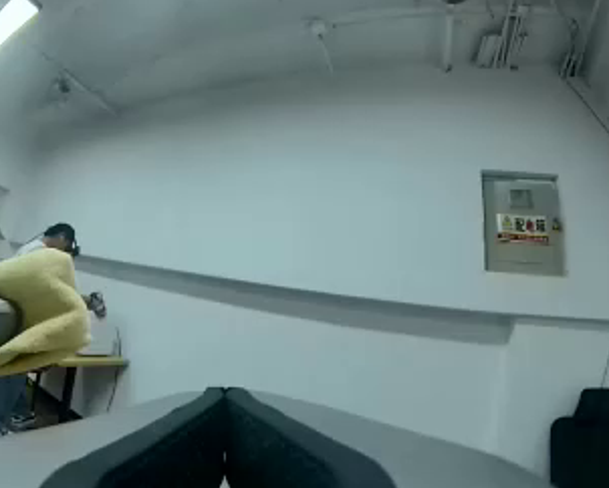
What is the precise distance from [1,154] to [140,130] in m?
2.088

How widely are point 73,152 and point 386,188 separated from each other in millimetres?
3099

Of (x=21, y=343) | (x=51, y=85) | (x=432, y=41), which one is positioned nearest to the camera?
(x=21, y=343)

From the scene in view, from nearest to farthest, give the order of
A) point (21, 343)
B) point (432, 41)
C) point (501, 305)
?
point (21, 343) → point (501, 305) → point (432, 41)

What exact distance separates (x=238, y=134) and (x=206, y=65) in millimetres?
686

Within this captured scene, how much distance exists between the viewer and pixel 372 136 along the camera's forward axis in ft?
6.057

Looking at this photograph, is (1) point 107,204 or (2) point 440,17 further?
(1) point 107,204

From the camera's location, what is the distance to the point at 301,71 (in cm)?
212.7

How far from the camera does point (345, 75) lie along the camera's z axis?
6.629 ft

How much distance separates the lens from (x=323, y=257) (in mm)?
1708

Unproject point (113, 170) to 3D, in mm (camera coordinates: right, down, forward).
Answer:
(-1668, -670, 2307)

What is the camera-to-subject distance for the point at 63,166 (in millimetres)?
2562

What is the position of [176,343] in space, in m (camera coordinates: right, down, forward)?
(-0.829, 0.682, 1.854)

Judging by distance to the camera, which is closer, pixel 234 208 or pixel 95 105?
pixel 234 208

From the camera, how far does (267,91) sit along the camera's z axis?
213.6cm

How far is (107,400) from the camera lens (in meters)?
1.800

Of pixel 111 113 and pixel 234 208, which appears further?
pixel 111 113

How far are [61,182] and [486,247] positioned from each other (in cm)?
364.7

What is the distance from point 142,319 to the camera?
1.959m

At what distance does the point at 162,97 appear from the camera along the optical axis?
242.0 cm

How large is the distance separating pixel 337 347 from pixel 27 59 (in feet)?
11.896

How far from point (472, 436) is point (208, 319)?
1.634 meters

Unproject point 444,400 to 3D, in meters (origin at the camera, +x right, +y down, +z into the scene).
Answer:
(0.744, 0.784, 1.481)
